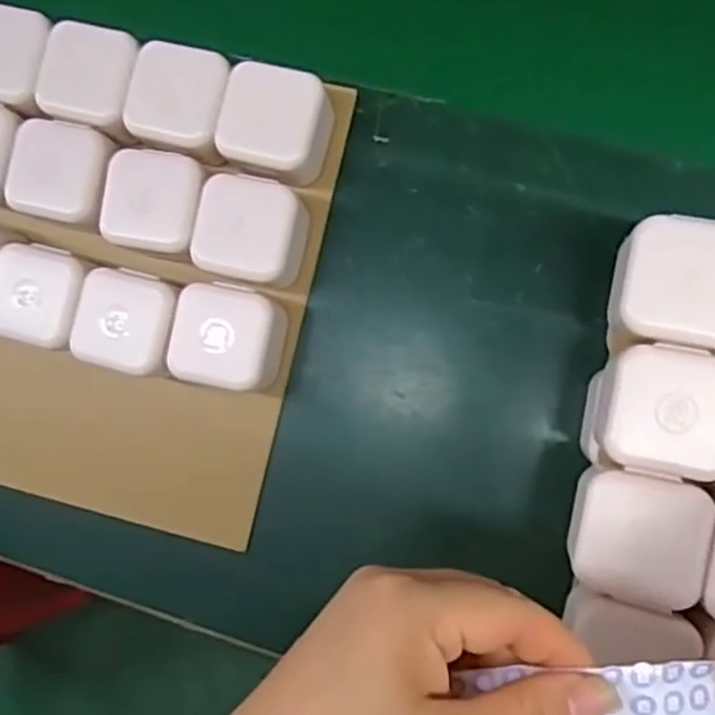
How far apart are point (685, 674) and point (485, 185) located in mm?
280

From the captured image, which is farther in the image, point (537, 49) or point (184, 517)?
point (184, 517)

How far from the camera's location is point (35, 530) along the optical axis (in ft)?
1.810

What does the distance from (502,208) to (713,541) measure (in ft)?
0.681

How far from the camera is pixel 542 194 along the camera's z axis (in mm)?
436

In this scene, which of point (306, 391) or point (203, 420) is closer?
point (306, 391)

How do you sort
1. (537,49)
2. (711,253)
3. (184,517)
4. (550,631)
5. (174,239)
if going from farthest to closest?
1. (184,517)
2. (537,49)
3. (174,239)
4. (711,253)
5. (550,631)

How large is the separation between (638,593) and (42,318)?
334mm

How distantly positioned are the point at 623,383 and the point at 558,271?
4.51 inches

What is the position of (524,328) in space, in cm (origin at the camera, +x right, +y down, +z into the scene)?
(9.6, -1.7, 44.2)

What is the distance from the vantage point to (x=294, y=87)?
403 mm

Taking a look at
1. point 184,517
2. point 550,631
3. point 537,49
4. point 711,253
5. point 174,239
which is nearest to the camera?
point 550,631

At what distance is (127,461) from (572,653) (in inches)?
18.88

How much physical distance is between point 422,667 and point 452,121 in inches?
12.55

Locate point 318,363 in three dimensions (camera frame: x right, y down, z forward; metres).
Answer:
(-0.023, 0.004, 0.450)

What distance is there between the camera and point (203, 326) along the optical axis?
1.352 feet

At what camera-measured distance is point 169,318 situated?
418 mm

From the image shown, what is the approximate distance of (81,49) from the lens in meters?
0.425

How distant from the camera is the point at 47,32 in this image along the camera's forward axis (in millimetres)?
430

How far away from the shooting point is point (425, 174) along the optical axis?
0.443 m

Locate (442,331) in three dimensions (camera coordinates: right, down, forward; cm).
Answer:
(4.9, -1.5, 44.3)

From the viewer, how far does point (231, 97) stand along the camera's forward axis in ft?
1.347
